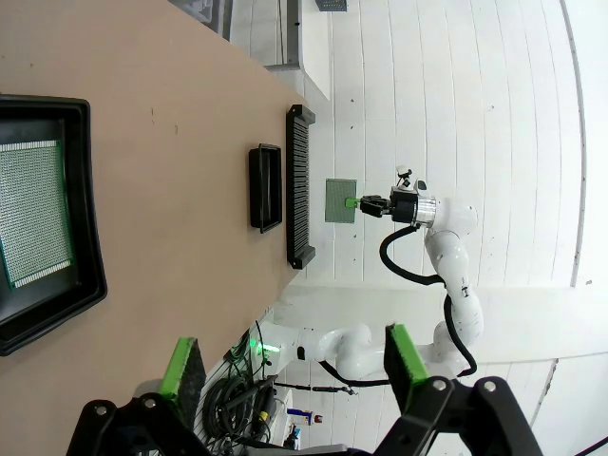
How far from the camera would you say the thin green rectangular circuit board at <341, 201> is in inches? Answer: Estimated at 34.9 inches.
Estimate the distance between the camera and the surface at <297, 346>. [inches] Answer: It's 44.2 inches away.
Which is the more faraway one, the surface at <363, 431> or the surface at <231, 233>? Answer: The surface at <363, 431> is farther.
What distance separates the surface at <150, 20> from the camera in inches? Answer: 13.8 inches or so.
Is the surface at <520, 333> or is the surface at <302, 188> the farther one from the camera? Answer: The surface at <520, 333> is the farther one.
